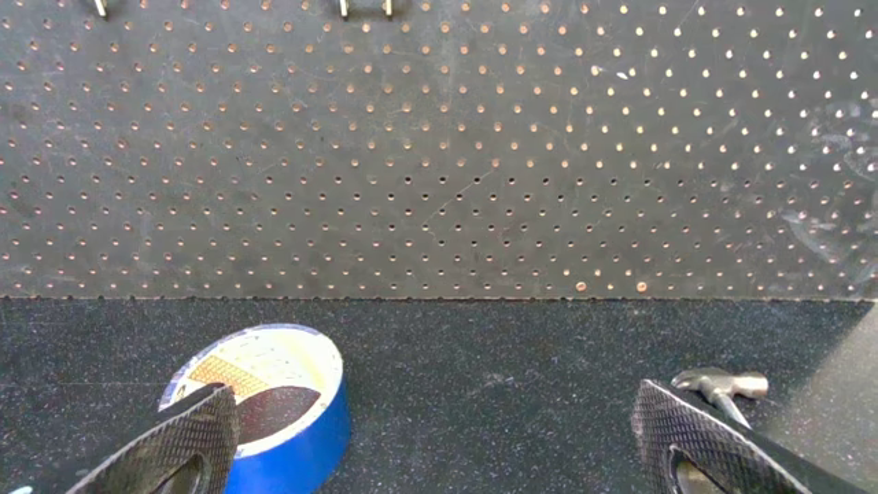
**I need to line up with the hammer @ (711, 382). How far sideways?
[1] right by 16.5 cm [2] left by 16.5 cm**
1

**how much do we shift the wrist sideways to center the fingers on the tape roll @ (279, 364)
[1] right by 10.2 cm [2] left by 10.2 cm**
2

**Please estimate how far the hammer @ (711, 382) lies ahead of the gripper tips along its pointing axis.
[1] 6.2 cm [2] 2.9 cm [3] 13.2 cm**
3

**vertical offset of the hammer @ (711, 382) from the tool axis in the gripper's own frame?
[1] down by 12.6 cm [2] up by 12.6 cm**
1

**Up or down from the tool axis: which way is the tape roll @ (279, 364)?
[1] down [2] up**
1

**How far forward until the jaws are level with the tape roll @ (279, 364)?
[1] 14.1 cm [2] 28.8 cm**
1

